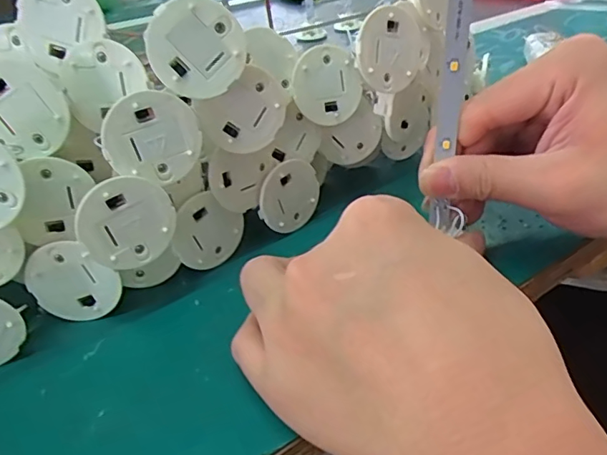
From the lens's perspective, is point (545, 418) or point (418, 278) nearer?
point (545, 418)

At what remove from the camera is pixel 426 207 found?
0.784 feet

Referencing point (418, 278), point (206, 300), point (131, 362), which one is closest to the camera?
point (418, 278)

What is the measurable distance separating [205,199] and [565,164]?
158 mm

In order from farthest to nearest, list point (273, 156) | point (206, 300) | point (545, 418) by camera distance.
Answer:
point (273, 156) > point (206, 300) > point (545, 418)

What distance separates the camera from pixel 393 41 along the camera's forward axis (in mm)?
245

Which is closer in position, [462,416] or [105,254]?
[462,416]

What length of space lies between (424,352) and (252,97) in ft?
0.466

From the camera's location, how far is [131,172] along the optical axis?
217 millimetres

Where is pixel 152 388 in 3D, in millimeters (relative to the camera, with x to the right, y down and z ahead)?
(-59, 63, 203)

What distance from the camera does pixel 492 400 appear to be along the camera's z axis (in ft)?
0.434

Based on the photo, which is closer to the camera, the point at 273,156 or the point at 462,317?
the point at 462,317

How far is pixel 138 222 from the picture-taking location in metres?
0.221

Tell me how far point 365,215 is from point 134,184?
0.104m

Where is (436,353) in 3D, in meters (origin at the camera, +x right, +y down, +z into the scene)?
(0.037, 0.035, 0.142)

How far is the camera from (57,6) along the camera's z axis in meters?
0.233

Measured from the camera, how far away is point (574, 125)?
0.654 ft

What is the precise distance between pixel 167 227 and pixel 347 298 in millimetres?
104

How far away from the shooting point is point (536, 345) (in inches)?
5.72

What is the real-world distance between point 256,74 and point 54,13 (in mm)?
91

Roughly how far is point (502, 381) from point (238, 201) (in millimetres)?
157

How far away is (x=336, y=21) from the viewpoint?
2.254ft

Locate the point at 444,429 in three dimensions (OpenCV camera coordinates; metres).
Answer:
(0.038, 0.055, 0.136)
